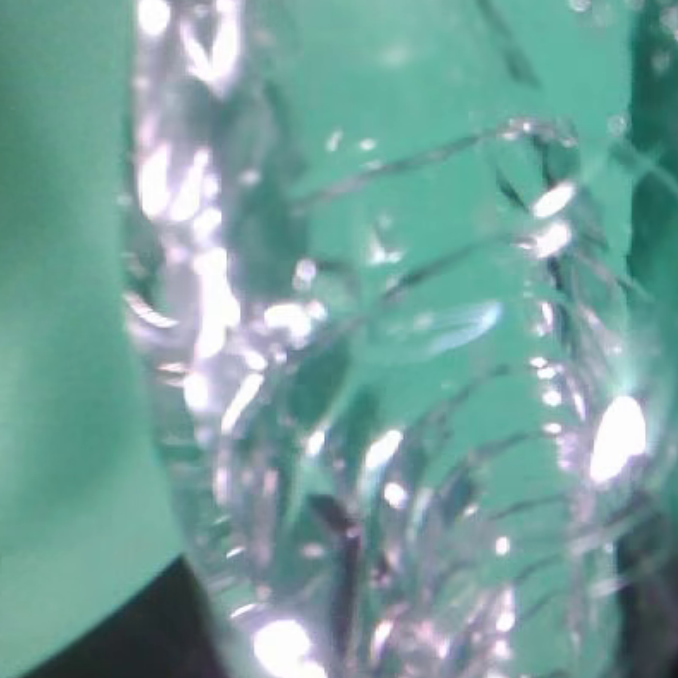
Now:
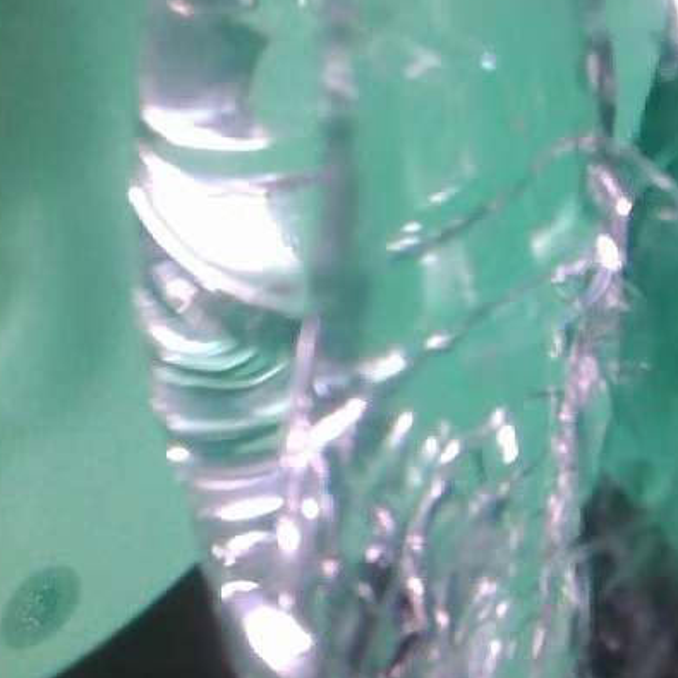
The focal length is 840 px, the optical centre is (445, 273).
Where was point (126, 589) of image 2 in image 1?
out of view
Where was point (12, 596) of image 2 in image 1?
out of view
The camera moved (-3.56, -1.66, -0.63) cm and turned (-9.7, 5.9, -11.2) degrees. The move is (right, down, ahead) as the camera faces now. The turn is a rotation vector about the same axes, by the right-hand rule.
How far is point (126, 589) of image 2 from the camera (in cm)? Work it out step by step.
Match in image 1: out of view, so can't triangulate
Depth ≈ 18.1 cm
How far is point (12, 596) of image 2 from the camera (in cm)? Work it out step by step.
Match in image 1: out of view, so can't triangulate
Depth ≈ 15.7 cm
